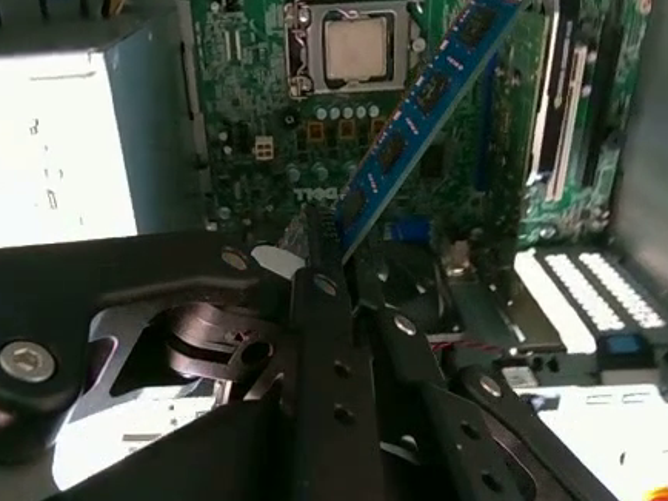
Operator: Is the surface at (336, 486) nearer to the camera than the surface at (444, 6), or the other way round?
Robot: The surface at (336, 486), by the look of it.
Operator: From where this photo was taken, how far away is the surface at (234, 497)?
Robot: Looks like 7.1 cm.
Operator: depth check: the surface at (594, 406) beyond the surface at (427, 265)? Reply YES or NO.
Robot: NO
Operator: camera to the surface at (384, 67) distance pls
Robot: I'd say 34.1 cm.
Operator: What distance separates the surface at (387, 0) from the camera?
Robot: It's 33.0 cm away.
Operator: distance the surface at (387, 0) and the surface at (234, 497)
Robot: About 30.6 cm apart.
